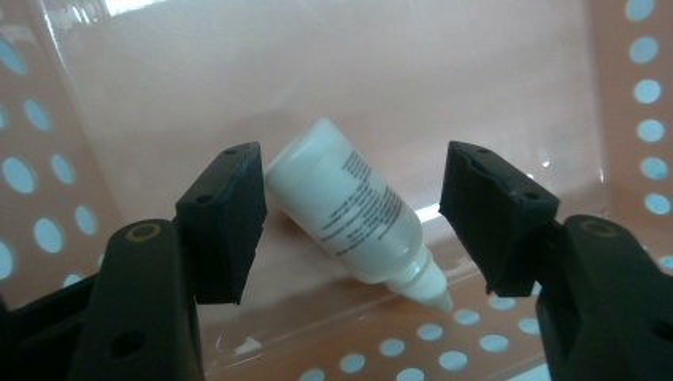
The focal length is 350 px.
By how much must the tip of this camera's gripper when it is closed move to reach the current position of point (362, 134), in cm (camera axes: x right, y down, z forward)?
(0.5, -1.7, 2.4)

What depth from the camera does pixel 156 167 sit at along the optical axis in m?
0.12

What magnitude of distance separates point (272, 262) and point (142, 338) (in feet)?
0.28

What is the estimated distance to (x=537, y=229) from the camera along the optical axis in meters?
0.06

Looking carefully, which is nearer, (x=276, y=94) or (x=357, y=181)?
(x=357, y=181)

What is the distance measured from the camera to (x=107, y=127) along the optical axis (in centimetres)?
11.3

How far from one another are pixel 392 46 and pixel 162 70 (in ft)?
0.27

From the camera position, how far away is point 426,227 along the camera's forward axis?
144mm

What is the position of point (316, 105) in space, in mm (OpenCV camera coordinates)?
(-7, -31, 127)

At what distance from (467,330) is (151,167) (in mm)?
124

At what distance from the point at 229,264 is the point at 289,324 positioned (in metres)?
0.07

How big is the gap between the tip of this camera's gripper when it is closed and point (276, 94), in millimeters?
42

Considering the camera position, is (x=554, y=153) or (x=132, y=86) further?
(x=554, y=153)

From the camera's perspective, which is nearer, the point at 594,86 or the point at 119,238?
the point at 119,238

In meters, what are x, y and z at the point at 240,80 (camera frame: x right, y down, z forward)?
(-0.034, -0.039, 0.120)

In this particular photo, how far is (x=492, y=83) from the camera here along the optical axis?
5.44 inches

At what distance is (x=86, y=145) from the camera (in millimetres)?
110

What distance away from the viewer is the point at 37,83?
9.6 cm

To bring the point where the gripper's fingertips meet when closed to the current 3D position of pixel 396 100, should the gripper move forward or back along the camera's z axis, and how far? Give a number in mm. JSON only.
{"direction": "forward", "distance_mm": 24}

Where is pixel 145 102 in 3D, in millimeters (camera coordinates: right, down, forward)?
(-64, -30, 115)

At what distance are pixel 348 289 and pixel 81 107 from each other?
0.374ft

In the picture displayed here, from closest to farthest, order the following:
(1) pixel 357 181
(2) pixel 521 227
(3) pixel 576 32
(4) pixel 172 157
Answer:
1. (2) pixel 521 227
2. (1) pixel 357 181
3. (4) pixel 172 157
4. (3) pixel 576 32

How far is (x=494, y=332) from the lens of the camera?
0.383ft

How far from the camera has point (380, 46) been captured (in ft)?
0.42

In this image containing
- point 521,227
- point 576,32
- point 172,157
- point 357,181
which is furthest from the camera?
point 576,32

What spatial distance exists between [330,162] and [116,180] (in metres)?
0.08

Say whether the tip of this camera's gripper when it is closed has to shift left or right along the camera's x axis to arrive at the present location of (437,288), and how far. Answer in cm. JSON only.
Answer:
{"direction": "right", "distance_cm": 2.9}
